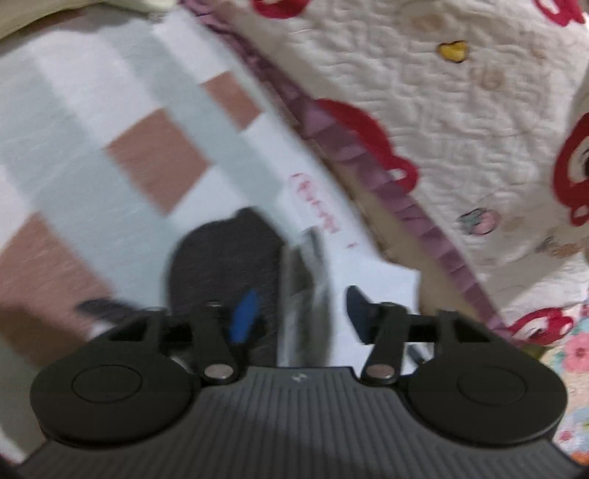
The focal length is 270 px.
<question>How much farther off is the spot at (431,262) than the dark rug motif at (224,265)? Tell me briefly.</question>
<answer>295 millimeters.</answer>
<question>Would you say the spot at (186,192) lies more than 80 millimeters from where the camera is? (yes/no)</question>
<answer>yes</answer>
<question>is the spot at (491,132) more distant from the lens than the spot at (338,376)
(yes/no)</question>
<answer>yes</answer>
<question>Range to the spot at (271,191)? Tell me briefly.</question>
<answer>The spot at (271,191) sits about 268 millimeters away.</answer>
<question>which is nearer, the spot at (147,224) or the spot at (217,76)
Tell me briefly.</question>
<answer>The spot at (147,224) is nearer.</answer>
